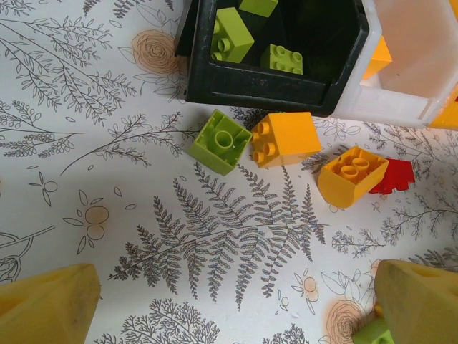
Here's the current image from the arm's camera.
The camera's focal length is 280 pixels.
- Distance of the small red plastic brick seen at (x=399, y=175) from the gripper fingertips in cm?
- Approximately 20.0 centimeters.
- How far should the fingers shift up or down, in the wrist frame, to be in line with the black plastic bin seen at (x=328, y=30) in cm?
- A correction of 7.7 centimeters up.
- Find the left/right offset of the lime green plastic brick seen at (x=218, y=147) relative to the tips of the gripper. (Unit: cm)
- Just about 1.1 centimeters to the left.
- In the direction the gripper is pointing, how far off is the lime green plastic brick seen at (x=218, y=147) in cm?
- Looks like 10.5 centimeters.
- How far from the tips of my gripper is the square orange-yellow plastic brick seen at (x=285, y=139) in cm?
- Around 12.3 centimeters to the square orange-yellow plastic brick seen at (x=285, y=139).
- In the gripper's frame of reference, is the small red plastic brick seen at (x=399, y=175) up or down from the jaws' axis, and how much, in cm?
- For the arm to point straight at the small red plastic brick seen at (x=399, y=175), its up/down shift in the gripper's frame is 3.2 centimeters down.
